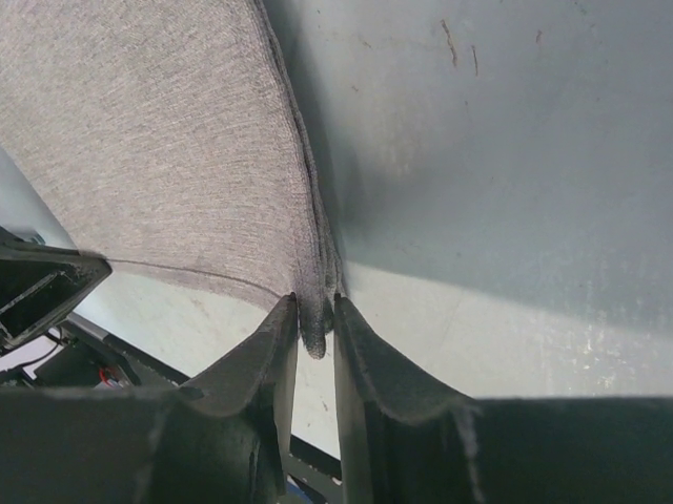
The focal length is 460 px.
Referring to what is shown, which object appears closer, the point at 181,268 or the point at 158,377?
the point at 181,268

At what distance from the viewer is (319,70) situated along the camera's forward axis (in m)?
0.12

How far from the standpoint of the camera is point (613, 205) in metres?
0.10

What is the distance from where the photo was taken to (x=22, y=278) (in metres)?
0.30

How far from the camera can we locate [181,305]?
0.947 feet

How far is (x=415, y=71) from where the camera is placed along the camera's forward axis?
107mm

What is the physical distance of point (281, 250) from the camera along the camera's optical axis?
0.17 metres

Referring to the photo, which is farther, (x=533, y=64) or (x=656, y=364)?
(x=656, y=364)

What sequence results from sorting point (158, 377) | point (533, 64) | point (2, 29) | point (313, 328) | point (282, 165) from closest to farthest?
point (533, 64)
point (282, 165)
point (313, 328)
point (2, 29)
point (158, 377)

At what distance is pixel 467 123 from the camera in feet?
0.35

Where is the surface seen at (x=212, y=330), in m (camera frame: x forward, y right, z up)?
(0.281, -0.078, -0.049)

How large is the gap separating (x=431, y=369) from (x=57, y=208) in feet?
0.85

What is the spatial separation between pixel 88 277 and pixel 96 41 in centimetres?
18.4

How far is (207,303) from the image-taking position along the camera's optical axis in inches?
10.23

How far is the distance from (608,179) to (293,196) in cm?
8.7

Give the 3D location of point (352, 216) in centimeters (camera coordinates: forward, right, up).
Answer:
(14.8, 0.5, 1.1)

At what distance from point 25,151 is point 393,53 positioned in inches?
10.10

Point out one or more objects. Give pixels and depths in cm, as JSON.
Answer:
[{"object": "cloth", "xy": [144, 137], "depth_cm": 18.9}]
